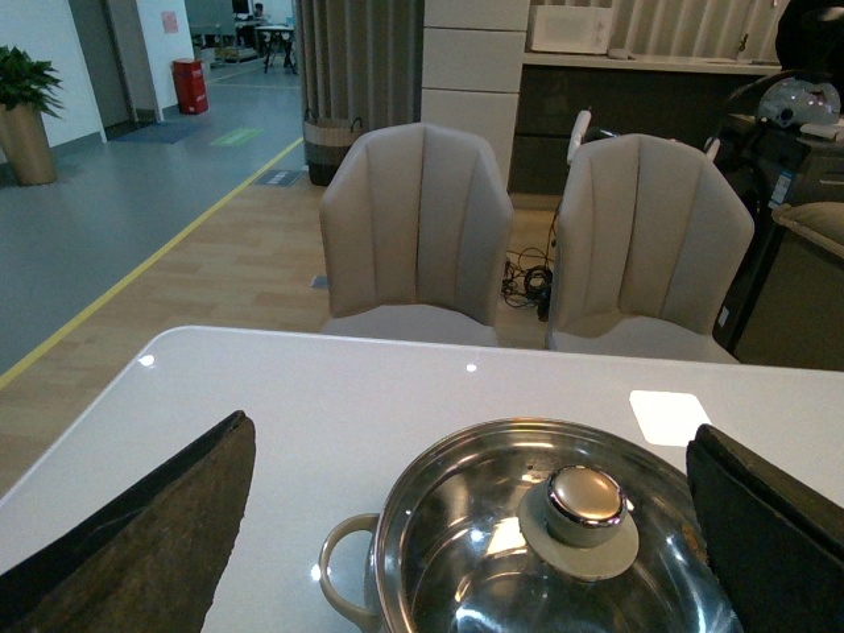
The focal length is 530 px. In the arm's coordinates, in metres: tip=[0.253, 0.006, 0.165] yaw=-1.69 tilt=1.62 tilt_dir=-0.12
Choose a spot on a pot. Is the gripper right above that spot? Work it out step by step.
Pot: pixel (616, 559)
Spot straight below the gripper: below the image
Gap right in the image ~ 0.108 m
Gap up in the image ~ 0.120 m
Image right, in the arm's axes = (cos(yaw), sin(yaw)) = (cos(-1.69), sin(-1.69)) = (-0.119, -0.993)
Image up, in the arm's axes = (-sin(yaw), cos(yaw)) = (0.993, -0.119)
Move = gap right * image right + gap up * image up = 0.108 * (-0.119, -0.993) + 0.120 * (0.993, -0.119) = (0.106, -0.122) m
Goal = tip + move = (0.253, 0.006) + (0.106, -0.122) = (0.359, -0.116) m
Distance to move = sqrt(0.106**2 + (-0.122)**2) = 0.162 m
Lined up (within 0.02 m)? 0.162 >= 0.02, so no
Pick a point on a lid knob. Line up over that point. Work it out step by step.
Lid knob: pixel (584, 500)
Spot straight below the gripper: below the image
Gap right in the image ~ 0.092 m
Gap up in the image ~ 0.141 m
Image right, in the arm's axes = (cos(yaw), sin(yaw)) = (cos(-1.69), sin(-1.69)) = (-0.119, -0.993)
Image up, in the arm's axes = (-sin(yaw), cos(yaw)) = (0.993, -0.119)
Move = gap right * image right + gap up * image up = 0.092 * (-0.119, -0.993) + 0.141 * (0.993, -0.119) = (0.129, -0.108) m
Goal = tip + move = (0.253, 0.006) + (0.129, -0.108) = (0.382, -0.102) m
Distance to move = sqrt(0.129**2 + (-0.108)**2) = 0.168 m
Already lined up (within 0.02 m)? 0.168 >= 0.02, so no
